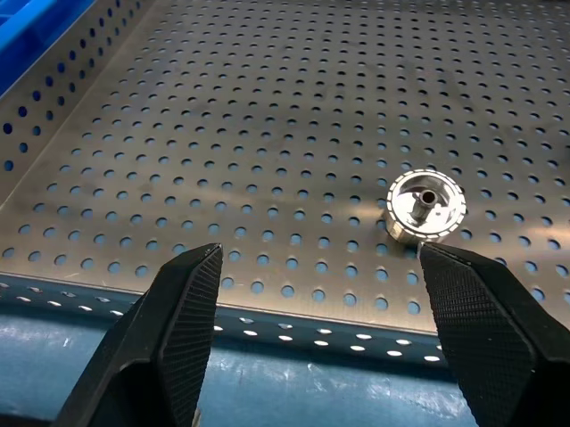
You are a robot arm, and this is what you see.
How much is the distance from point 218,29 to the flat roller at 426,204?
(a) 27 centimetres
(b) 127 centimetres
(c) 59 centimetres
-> a
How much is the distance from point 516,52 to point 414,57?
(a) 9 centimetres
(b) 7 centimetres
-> a
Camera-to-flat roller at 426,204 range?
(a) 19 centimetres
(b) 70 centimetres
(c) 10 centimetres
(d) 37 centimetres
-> a
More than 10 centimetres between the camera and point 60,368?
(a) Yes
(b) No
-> a
